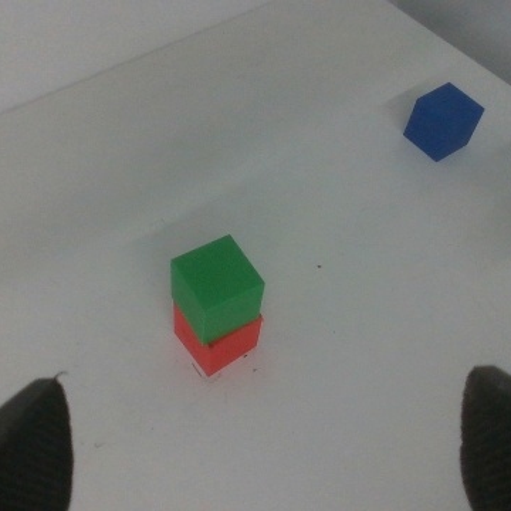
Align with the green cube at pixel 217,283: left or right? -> Left, as far as I can tell.
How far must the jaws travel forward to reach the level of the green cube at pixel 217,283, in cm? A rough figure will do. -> 32 centimetres in the pointing direction.
